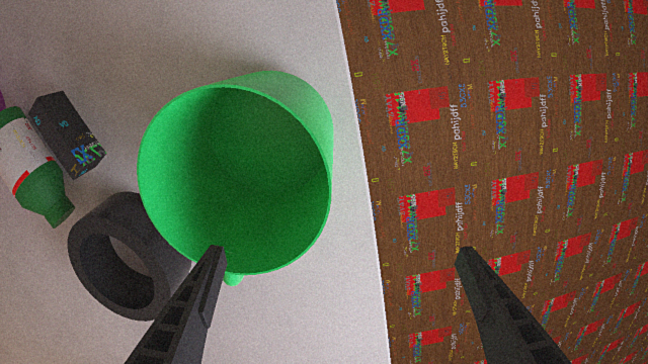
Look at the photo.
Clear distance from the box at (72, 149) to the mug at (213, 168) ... 10.0 cm
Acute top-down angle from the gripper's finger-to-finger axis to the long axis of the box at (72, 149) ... 53°
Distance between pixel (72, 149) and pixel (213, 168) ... 11.9 cm
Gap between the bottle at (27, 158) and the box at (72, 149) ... 2.5 cm
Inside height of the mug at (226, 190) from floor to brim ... 9.6 cm
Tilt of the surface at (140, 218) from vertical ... 0°
